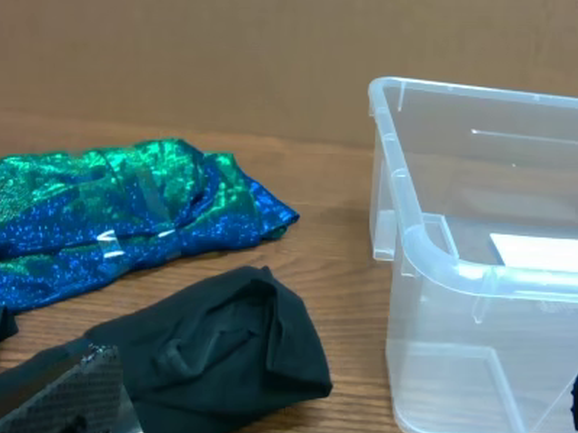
### Which is nearer in depth, pixel (184, 178) or pixel (207, 12)?
Going with pixel (184, 178).

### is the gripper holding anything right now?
no, it doesn't look like it's gripping anything.

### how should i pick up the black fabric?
pinch a raised fold and lift slowly so the soft fabric doesn't slip out.

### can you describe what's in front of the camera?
there's a wooden surface with a shiny blue and green sequined cloth and a black cloth lying on the left. a clear plastic bin stands on the right, and there's a plain brown wall or panel behind everything.

